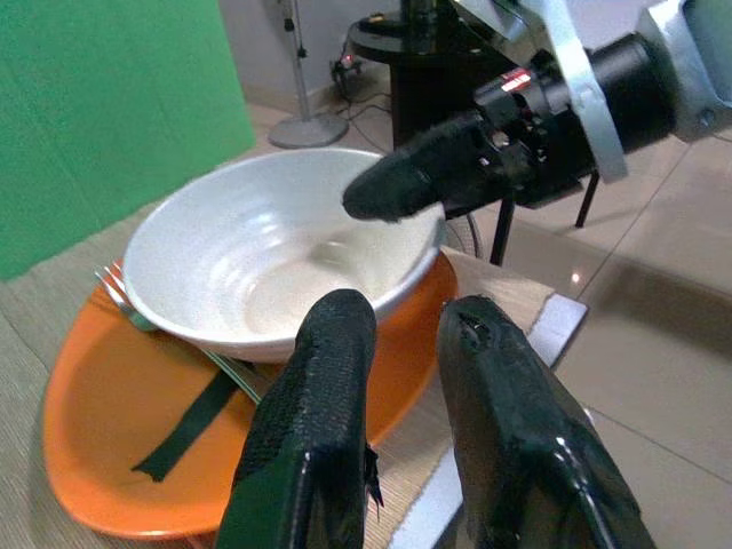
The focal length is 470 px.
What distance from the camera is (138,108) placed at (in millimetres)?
368

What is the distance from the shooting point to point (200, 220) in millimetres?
272

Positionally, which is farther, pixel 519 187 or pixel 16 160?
pixel 16 160

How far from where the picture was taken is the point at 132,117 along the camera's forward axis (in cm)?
36.6

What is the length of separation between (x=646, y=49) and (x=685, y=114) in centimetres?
2.9

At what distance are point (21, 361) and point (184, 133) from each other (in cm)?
22.1

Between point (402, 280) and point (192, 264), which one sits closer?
point (402, 280)

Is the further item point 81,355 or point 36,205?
point 36,205

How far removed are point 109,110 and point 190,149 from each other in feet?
0.245

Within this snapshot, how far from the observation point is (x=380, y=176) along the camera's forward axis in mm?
200

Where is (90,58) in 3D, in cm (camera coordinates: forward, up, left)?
(33.1, 15.5, 20.0)

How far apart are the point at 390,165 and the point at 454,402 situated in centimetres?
13.3

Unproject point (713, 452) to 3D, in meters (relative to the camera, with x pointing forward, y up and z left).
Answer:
(0.872, -0.332, -0.645)

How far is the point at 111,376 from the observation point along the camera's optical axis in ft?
0.838

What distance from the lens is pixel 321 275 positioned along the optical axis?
285 mm

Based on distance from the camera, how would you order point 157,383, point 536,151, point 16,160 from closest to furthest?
point 536,151
point 157,383
point 16,160

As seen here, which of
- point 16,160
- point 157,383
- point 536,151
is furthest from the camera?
point 16,160

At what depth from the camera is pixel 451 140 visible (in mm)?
181

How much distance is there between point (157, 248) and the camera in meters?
0.247

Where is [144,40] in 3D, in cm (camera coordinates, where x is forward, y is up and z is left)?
(35.4, 18.0, 17.2)

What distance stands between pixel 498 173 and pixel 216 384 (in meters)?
0.177

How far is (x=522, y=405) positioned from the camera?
62 mm

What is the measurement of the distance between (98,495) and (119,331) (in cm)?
10.2
